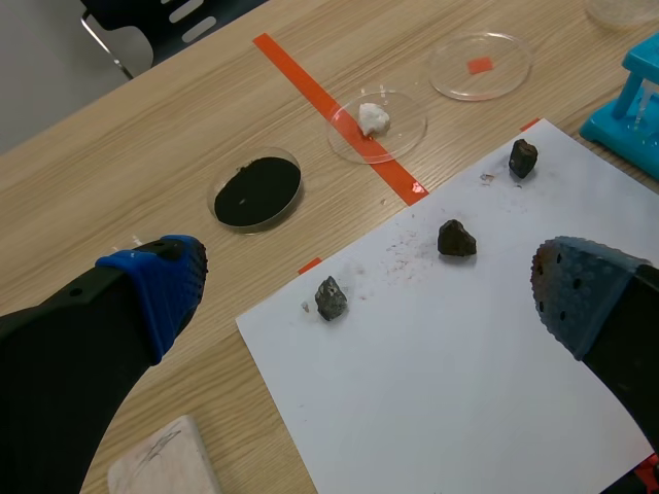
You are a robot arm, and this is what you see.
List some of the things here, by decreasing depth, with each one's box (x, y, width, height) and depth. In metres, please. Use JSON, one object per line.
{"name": "clear petri dish", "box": [429, 33, 103, 68], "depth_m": 0.382}
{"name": "orange tape strip", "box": [467, 57, 26, 18], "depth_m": 0.381}
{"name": "clear petri dish", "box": [327, 90, 100, 74], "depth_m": 0.367}
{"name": "petri dish with black powder", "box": [208, 148, 95, 86], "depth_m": 0.361}
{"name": "white chunk", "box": [358, 103, 32, 34], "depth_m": 0.360}
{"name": "orange tape strip", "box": [253, 34, 175, 172], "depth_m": 0.329}
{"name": "blue plastic test tube rack", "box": [581, 33, 78, 146], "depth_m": 0.299}
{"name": "dark rock", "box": [509, 139, 28, 40], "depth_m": 0.296}
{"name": "dark rock", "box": [438, 219, 39, 38], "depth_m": 0.279}
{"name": "dark rock", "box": [315, 276, 32, 45], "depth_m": 0.276}
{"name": "white paper sheet", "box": [237, 120, 422, 374], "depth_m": 0.262}

